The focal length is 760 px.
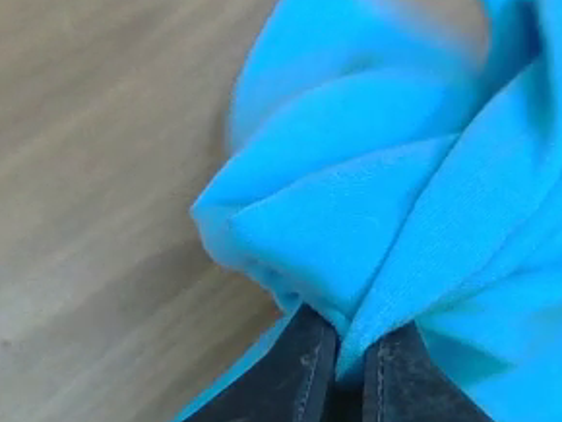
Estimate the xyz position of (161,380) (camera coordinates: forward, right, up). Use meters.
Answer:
(0.272, -0.041, -0.059)

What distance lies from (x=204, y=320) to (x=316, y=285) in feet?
0.49

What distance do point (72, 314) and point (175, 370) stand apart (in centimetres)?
4.0

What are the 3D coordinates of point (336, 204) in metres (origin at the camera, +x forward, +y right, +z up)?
(0.154, 0.011, 0.001)

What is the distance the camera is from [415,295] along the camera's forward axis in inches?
5.23

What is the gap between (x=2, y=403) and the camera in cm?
26.5

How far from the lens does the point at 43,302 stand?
0.27 meters

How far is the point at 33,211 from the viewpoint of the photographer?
0.893ft

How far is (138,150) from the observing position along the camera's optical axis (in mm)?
279

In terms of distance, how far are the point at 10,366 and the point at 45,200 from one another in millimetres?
57

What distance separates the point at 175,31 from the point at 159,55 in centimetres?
1.0

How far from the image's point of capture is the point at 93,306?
27.1 centimetres

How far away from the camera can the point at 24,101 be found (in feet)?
0.91

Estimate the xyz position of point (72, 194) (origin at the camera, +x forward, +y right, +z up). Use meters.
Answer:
(0.275, -0.071, 0.005)

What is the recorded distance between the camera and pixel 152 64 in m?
0.28

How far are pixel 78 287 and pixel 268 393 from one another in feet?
0.62

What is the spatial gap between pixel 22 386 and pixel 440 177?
0.17m

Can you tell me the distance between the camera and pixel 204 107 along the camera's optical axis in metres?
0.28
